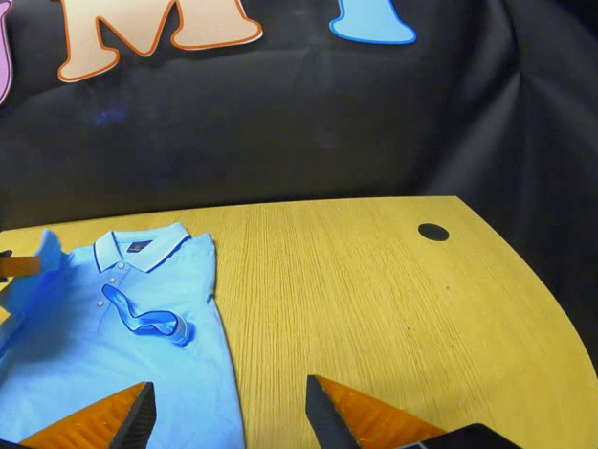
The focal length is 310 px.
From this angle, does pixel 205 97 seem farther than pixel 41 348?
Yes

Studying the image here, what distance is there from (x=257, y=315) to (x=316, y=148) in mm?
360

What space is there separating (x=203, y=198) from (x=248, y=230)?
0.140 m

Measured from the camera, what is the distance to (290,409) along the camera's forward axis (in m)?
0.213

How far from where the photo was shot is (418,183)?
0.630 m

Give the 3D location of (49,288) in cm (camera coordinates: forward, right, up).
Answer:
(33.6, -36.7, -10.2)

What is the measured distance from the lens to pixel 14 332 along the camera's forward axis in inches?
9.83

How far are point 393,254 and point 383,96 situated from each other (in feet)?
1.080

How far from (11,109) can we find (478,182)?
1032 millimetres

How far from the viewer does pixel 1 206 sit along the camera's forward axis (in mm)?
454

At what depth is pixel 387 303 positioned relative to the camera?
1.089 feet

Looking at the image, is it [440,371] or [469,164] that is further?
[469,164]

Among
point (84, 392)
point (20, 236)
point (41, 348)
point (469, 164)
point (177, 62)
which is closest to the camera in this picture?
point (84, 392)

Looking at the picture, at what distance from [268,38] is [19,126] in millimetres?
500

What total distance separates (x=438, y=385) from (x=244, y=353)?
0.195 m

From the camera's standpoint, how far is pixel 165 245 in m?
0.443

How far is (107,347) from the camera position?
0.263 m

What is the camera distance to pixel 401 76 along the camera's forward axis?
50.0 centimetres

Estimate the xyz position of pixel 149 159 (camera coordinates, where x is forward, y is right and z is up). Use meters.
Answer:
(0.497, -0.261, 0.141)

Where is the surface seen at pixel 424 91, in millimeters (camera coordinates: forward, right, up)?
(523, 264, 299)

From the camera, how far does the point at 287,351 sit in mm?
272

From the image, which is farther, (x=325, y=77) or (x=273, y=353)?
(x=325, y=77)

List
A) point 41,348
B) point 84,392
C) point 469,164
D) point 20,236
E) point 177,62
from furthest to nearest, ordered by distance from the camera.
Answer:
point 469,164 → point 20,236 → point 177,62 → point 41,348 → point 84,392
